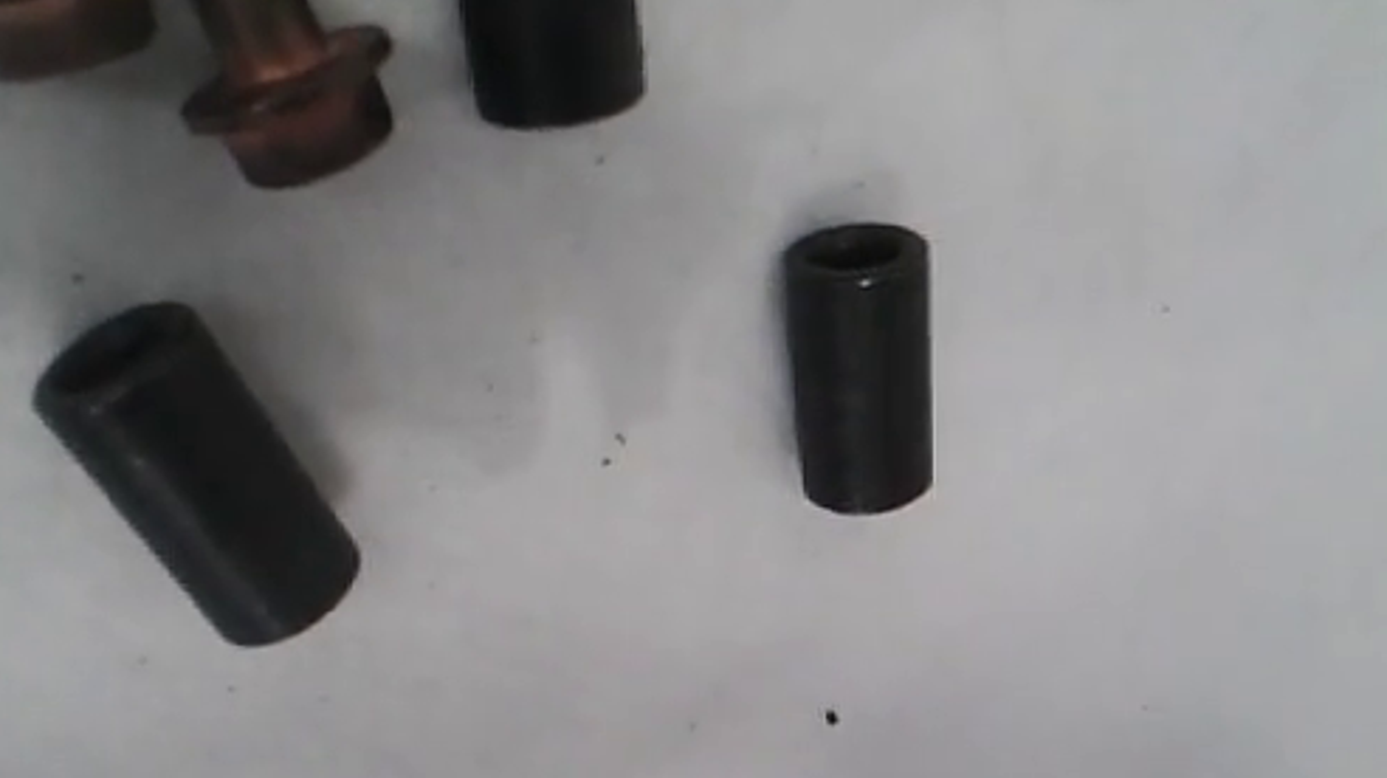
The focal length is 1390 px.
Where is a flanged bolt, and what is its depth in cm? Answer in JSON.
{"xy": [286, 94], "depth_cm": 12.4}
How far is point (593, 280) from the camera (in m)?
0.16
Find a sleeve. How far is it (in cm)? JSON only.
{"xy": [542, 21], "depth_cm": 13.2}
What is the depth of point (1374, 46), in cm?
20.0
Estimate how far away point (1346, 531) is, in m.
0.25
